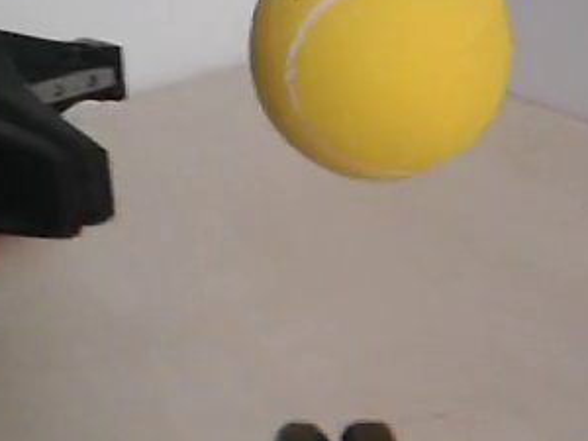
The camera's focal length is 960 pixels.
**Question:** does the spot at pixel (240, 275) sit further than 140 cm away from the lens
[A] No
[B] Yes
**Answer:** [A] No

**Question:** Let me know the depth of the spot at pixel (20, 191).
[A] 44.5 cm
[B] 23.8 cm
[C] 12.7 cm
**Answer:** [B] 23.8 cm

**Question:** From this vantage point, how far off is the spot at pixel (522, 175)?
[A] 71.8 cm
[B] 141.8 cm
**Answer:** [A] 71.8 cm

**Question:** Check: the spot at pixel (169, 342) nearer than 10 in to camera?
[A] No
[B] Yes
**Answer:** [A] No

